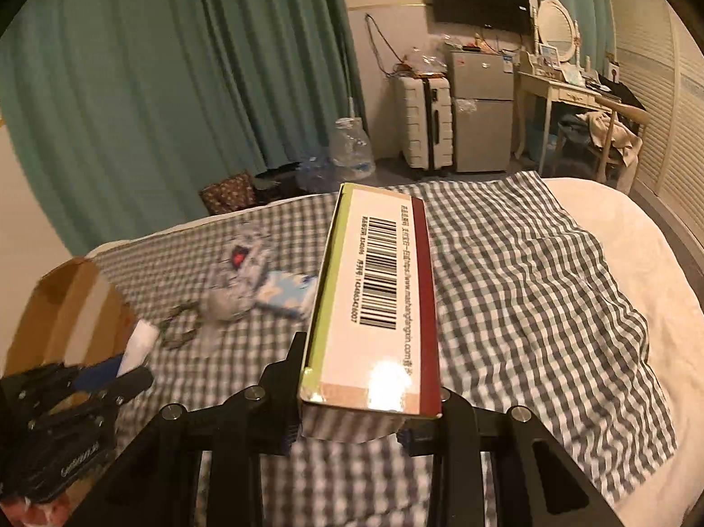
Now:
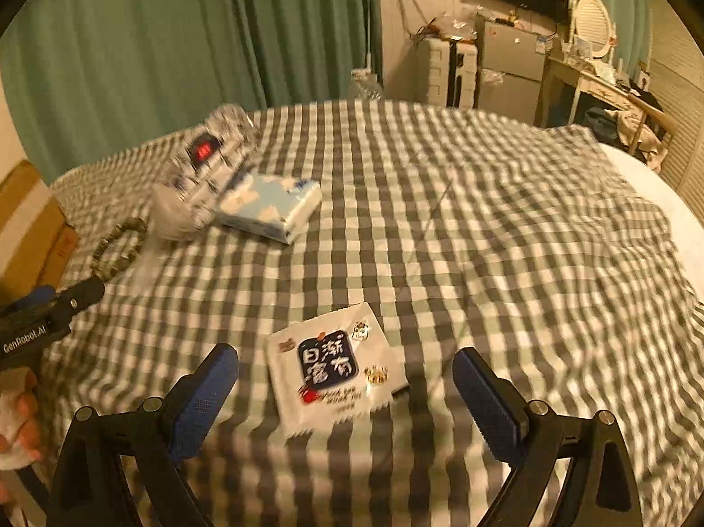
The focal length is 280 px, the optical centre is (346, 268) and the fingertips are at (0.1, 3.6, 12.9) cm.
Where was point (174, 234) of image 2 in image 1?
[228, 317]
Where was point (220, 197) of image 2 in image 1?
[255, 290]
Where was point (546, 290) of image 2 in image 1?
[463, 331]
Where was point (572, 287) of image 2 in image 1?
[486, 326]
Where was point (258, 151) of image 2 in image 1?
[271, 245]
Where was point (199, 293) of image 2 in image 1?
[252, 353]
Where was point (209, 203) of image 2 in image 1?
[248, 293]
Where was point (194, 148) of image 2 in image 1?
[232, 258]
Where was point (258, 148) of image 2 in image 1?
[271, 243]
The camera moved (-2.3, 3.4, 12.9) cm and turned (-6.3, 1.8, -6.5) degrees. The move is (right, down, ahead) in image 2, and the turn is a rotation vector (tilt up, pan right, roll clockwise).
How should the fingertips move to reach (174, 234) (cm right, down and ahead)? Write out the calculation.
In image 1: (228, 317)
Lens distortion: too large to triangulate
Estimated depth: about 18.5 cm
Right of the camera: about -13.3 cm
Down from the camera: about -2.6 cm
From the fingertips = (right, down, depth) - fingertips = (-13.3, -2.6, 18.5) - (0.1, 3.6, 12.9) = (-13.4, -6.2, 5.6) cm
Between the fingers? no
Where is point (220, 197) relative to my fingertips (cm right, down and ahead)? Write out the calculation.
In image 1: (255, 290)
Lens distortion: too large to triangulate
Estimated depth: about 20.4 cm
Right of the camera: about -10.1 cm
Down from the camera: about -5.7 cm
From the fingertips = (right, down, depth) - fingertips = (-10.1, -5.7, 20.4) - (0.1, 3.6, 12.9) = (-10.2, -9.3, 7.5) cm
Between the fingers? no
